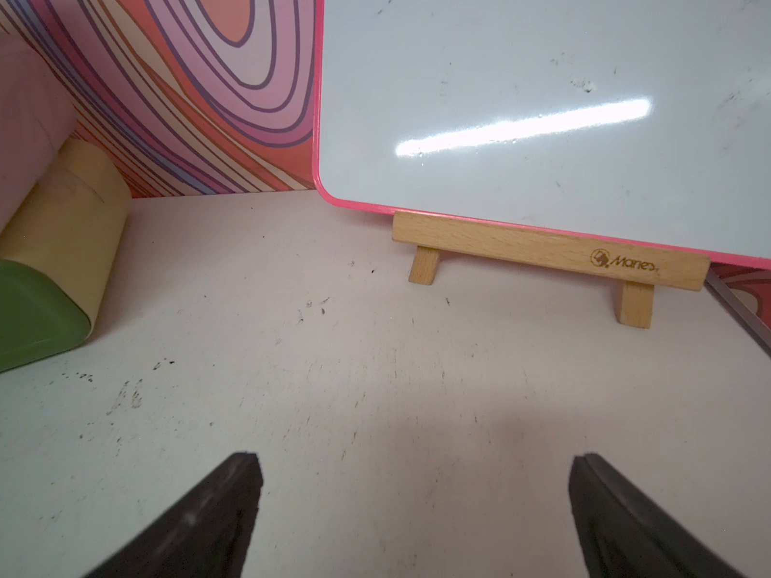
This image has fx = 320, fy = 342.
The fingertips will meet the wooden easel near (646, 268) after a gripper-frame move of 13.6 cm to the right, 1.0 cm up and 12.0 cm forward.
Using the gripper's own axes, the move from the fingertips to the pink-rimmed whiteboard near (697, 127) is 15.9 cm to the right, 8.2 cm up and 14.4 cm forward.
